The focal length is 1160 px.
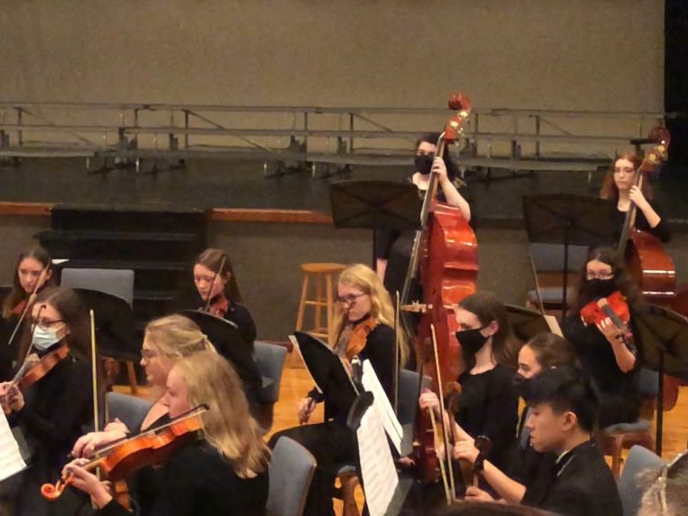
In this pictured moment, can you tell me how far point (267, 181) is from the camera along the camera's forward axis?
9608mm

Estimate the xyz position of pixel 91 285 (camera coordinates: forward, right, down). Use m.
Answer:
(6.52, -1.42, 0.15)

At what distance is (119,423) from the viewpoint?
379 cm

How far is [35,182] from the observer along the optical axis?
9.41 m

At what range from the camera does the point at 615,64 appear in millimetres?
10873

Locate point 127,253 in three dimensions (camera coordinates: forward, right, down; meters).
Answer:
(8.15, -1.52, -0.03)

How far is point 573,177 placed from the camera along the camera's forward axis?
32.0ft

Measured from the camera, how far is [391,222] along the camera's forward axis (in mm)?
6172

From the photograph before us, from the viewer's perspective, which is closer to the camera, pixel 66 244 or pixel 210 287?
pixel 210 287

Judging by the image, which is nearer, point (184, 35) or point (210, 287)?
point (210, 287)

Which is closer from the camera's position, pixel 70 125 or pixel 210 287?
pixel 210 287

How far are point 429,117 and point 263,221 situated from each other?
12.0ft

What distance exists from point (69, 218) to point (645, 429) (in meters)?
4.62

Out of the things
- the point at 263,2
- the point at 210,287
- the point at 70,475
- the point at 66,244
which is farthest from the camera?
the point at 263,2

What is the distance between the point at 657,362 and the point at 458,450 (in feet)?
5.25

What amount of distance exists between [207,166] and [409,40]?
2355 mm

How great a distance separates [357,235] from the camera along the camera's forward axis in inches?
314

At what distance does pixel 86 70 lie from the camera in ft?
37.9

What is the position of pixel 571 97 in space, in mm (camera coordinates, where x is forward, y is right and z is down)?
(10990, 2175, -1536)

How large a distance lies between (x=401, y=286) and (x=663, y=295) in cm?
144

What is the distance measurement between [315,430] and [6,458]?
1402mm

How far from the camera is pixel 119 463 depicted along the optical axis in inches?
135

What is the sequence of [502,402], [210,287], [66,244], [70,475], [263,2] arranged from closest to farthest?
1. [70,475]
2. [502,402]
3. [210,287]
4. [66,244]
5. [263,2]
